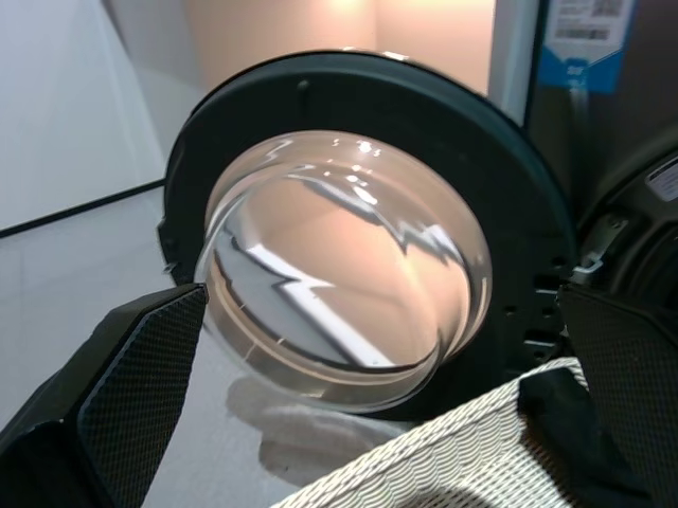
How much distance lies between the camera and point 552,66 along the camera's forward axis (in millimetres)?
303

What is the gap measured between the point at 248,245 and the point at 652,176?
1.043ft

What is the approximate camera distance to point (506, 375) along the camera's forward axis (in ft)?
1.345

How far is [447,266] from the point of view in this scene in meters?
0.337

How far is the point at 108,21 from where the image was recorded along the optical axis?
118.7cm

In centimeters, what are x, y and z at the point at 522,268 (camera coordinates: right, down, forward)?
(15.6, 0.9, 34.5)

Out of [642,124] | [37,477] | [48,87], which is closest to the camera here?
[37,477]

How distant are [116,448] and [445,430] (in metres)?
0.311

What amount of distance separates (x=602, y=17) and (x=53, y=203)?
1.573 metres

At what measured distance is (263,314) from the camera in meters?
0.407

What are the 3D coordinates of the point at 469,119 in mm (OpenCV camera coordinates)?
(93, -97, 286)

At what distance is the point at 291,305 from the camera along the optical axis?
388mm

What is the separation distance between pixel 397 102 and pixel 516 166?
0.322 ft

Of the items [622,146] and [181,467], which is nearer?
[622,146]

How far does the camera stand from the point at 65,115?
4.098ft

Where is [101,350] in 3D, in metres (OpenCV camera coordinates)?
(-0.043, 0.017, 0.075)

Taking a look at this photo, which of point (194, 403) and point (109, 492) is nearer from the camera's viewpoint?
point (109, 492)

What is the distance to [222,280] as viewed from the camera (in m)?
0.396

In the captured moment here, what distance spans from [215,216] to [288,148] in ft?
0.299

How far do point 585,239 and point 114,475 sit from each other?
0.385 meters

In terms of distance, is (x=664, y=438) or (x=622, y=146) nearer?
(x=664, y=438)

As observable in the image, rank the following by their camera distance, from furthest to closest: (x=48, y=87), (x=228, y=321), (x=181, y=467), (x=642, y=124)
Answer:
(x=48, y=87), (x=181, y=467), (x=228, y=321), (x=642, y=124)

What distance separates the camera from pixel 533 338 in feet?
1.249
